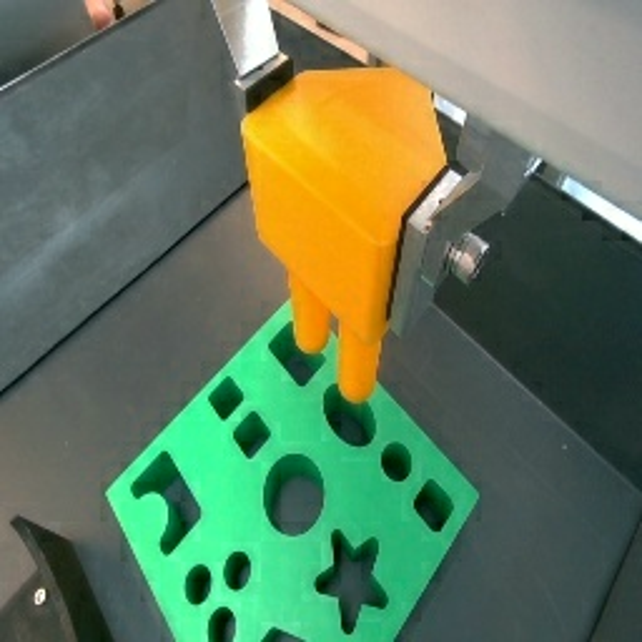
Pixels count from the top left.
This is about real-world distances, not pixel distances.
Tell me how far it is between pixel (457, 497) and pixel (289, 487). Around 5.9 inches, point to point.
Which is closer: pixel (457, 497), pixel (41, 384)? The closer one is pixel (457, 497).
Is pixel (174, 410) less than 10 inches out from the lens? no
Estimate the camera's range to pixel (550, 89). 2.4 inches.
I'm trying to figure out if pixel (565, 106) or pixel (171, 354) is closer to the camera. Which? Pixel (565, 106), by the look of it.
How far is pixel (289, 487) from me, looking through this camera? Maybe 14.6 inches.
